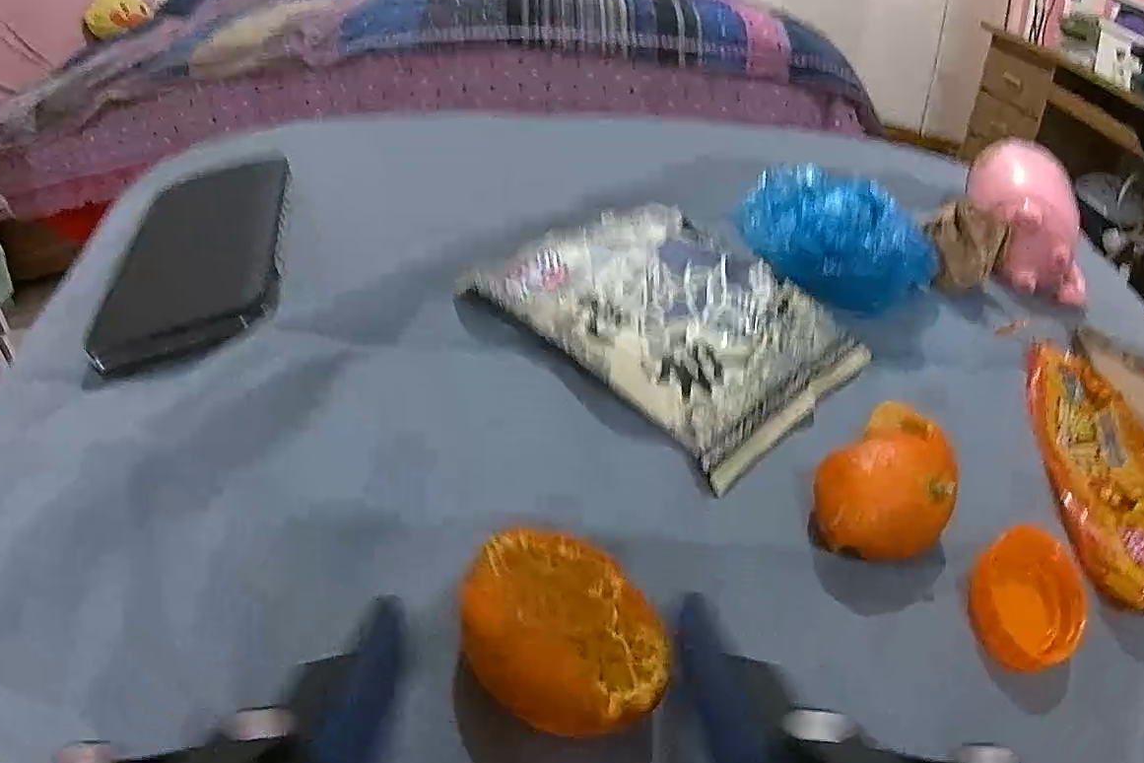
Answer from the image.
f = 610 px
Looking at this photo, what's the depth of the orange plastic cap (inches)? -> 5 inches.
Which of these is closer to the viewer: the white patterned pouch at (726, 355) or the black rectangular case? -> The white patterned pouch.
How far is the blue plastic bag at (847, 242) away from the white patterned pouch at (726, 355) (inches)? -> 3 inches.
